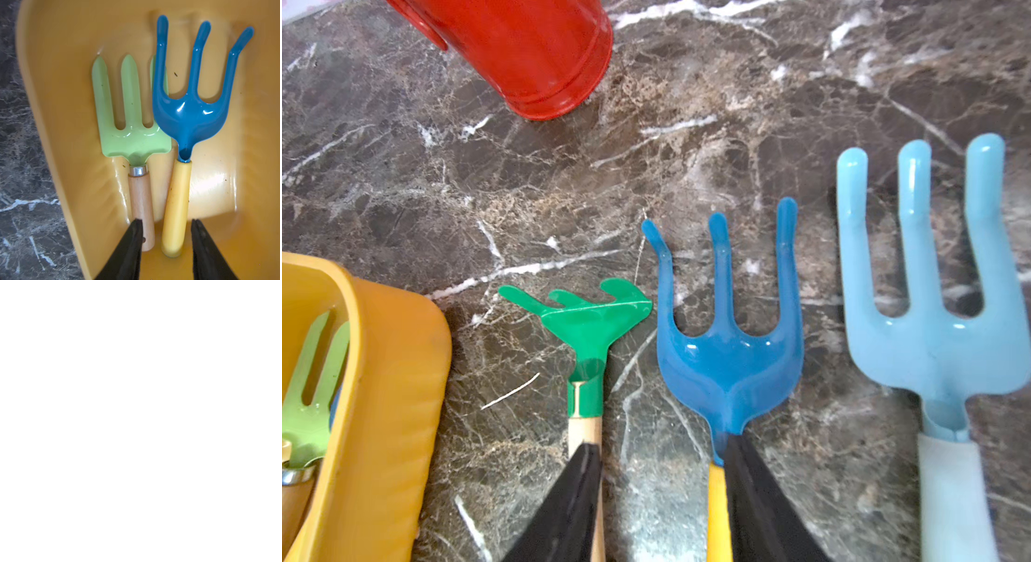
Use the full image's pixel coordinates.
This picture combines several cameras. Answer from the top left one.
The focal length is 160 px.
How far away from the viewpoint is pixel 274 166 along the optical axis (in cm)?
10.3

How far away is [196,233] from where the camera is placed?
78mm

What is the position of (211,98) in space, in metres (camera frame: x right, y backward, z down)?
(0.070, -0.142, -0.038)

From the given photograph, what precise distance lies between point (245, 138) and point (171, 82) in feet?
0.29

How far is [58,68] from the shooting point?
12.4 centimetres

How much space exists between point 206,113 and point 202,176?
0.222 feet

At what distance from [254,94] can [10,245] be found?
0.35 m

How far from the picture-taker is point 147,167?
0.543 ft

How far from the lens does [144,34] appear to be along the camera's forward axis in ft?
0.47

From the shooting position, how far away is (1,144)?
20.8 cm

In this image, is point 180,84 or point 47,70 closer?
point 47,70

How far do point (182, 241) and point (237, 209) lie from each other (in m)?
0.07

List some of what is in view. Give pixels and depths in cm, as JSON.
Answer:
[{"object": "pale green hand fork", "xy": [133, 140], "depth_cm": 16.3}, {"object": "hand rake", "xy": [189, 116], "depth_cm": 13.8}]

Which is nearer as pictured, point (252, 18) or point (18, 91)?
point (252, 18)

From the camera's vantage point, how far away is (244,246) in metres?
0.15

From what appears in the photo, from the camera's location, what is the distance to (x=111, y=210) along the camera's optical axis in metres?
0.18

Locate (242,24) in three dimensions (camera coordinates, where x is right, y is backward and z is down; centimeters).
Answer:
(8.3, -11.5, -8.8)

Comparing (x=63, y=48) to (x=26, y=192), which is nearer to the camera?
(x=63, y=48)
